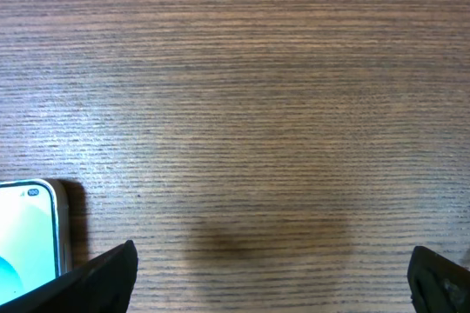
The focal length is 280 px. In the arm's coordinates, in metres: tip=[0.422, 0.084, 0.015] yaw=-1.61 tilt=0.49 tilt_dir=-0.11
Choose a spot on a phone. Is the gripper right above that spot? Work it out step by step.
Phone: at (33, 205)
Where the gripper would land: (271, 241)
Offset right in the image: about -0.095 m
Offset up in the image: about 0.016 m
Image right, in the arm's axes = (cos(yaw), sin(yaw)) = (cos(-1.61), sin(-1.61)) = (-0.039, -0.999)
Image up, in the arm's axes = (-sin(yaw), cos(yaw)) = (0.999, -0.039)
Move = offset right * image right + offset up * image up = -0.095 * (-0.039, -0.999) + 0.016 * (0.999, -0.039) = (0.020, 0.094) m
New position = tip + move = (0.422, 0.084) + (0.020, 0.094) = (0.442, 0.178) m
Distance to move = sqrt(0.020^2 + 0.094^2) = 0.096 m
Lined up (within 0.02 m)? 0.096 >= 0.02, so no
